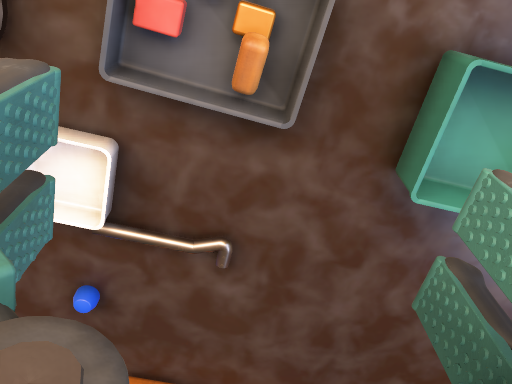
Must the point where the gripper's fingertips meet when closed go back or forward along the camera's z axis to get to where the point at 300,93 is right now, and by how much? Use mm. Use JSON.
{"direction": "forward", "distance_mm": 265}

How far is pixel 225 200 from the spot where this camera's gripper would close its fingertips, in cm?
36.3

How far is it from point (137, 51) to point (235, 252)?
0.783 ft

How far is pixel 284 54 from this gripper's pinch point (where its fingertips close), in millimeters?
319

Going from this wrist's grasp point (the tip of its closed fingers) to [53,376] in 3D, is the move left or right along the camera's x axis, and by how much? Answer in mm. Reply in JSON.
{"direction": "left", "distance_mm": 18}

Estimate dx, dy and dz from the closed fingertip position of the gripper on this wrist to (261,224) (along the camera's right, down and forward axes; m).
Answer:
(0.005, 0.033, 0.375)

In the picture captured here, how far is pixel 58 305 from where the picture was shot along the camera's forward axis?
55.4cm

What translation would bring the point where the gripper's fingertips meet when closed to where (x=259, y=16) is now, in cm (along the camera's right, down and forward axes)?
(0.2, -15.3, 26.1)

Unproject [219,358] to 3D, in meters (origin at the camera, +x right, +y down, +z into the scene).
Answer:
(-0.048, 0.217, 0.593)

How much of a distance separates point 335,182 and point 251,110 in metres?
0.128

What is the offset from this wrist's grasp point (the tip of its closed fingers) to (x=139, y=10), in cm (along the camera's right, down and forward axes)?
(-9.9, -15.5, 25.3)

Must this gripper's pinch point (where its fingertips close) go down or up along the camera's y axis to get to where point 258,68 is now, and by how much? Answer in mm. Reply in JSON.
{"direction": "up", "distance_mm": 109}

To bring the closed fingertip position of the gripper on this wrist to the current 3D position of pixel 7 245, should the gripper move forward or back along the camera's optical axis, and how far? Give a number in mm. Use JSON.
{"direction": "back", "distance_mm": 26}

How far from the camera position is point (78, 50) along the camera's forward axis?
421 millimetres

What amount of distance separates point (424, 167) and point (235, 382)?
38.9cm

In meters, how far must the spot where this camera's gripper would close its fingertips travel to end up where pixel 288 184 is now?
0.355

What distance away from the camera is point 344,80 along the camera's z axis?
0.434 m

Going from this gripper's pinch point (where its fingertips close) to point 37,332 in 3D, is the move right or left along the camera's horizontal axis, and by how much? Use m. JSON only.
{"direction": "left", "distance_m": 0.021}

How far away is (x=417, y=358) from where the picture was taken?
59.4cm

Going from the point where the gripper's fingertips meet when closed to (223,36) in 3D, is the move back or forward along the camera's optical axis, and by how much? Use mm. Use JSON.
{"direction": "forward", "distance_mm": 283}
